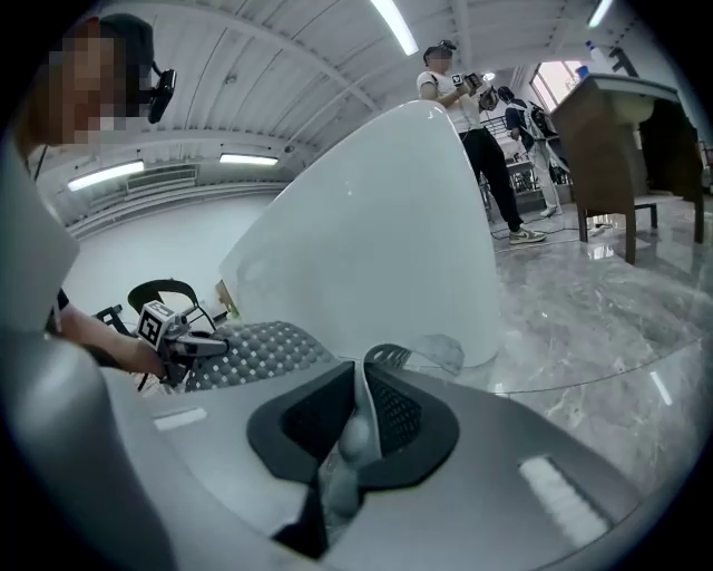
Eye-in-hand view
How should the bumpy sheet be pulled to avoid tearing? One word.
Gently
Which one is less deep in the scene, the spot at 223,175 or the spot at 214,356?
the spot at 214,356
in the picture how much farther away the spot at 305,177 is than the spot at 232,361
approximately 4.5 in
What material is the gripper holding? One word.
Plastic
Checking: how far is the spot at 289,241 from my camera right now?
approximately 19.0 in
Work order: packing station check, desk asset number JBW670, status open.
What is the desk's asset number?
Asset number JBW670
Camera distance of the spot at 390,235?
approximately 13.4 in
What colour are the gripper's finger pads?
The gripper's finger pads are black.
